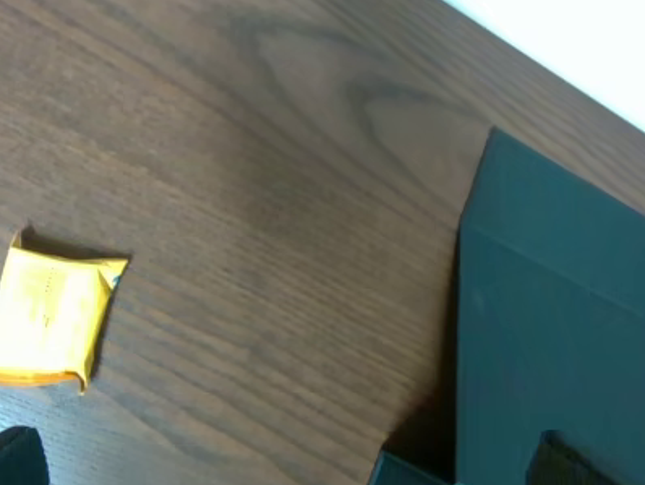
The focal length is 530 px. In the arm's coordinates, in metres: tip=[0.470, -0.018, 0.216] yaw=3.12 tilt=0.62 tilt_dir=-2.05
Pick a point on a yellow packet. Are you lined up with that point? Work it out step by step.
Yellow packet: at (54, 291)
Where the gripper would land if it went straight down: (164, 361)
Gap right in the picture ≈ -0.060 m
Gap up in the picture ≈ 0.039 m
Picture right, in the arm's axes = (cos(yaw), sin(yaw)) = (cos(3.12), sin(3.12)) = (-1.000, 0.022)
Picture up, in the arm's axes = (-sin(yaw), cos(yaw)) = (-0.022, -1.000)
Move = gap right × picture right + gap up × picture up = -0.060 × (-1.000, 0.022) + 0.039 × (-0.022, -1.000) = (0.059, -0.040) m
Goal = tip + move = (0.470, -0.018) + (0.059, -0.040) = (0.529, -0.058) m
Length of the move = √(0.059² + (-0.040)²) = 0.071 m
Lined up (within 0.02 m)? 0.071 ≥ 0.02, so no
